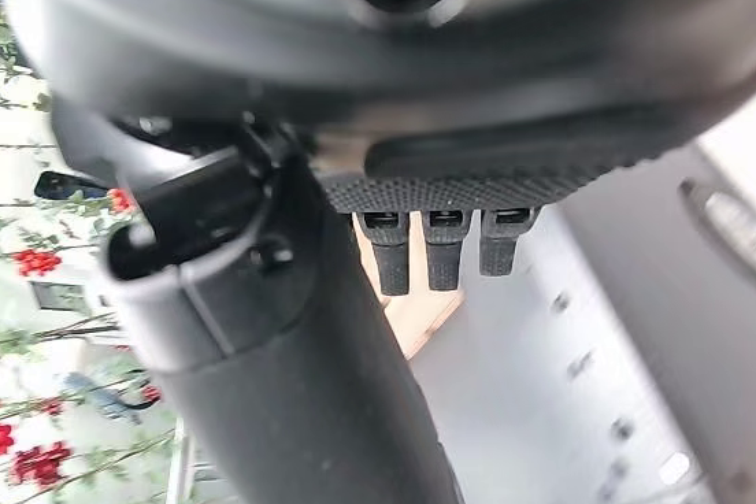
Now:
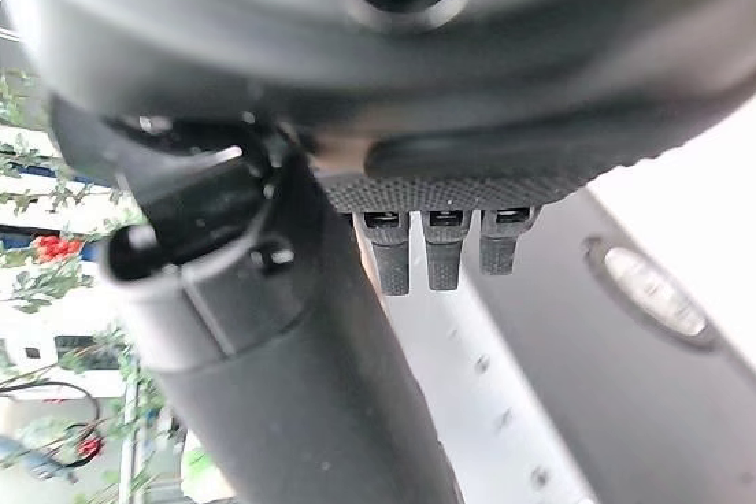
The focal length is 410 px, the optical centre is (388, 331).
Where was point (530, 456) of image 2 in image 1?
[611, 406]
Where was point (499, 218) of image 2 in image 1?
on the gripper
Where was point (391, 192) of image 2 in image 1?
on the gripper
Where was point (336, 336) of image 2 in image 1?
on the gripper
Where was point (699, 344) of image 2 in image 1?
out of view
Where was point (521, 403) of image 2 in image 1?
[606, 345]
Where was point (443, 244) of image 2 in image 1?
on the gripper
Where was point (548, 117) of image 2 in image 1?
on the gripper
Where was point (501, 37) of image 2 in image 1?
on the gripper
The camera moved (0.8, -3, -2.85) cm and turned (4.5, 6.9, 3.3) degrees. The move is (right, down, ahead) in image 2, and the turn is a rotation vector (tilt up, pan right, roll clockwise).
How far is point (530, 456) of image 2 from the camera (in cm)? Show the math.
Same point in image 1: (611, 406)
Lens distortion: small
With the camera's turn undone = (611, 406) rotated by (-4.5, -6.9, -3.3) degrees = (558, 423)
Parallax in y = 423 - 456 = -33 px
Pixels from centre = 423 - 331 = 92 px
Depth = (focal length * move down - pixels from centre * move ahead) / parallax = (410 * (-3) - 92 * (-2.85)) / (-33) = (-1230 - (-262.2)) / (-33) = -967.8 / (-33) = 29.3 cm
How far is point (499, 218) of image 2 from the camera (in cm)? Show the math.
Same point in image 1: it moves with the camera, so can't triangulate
Depth by eye ~ 11.8 cm
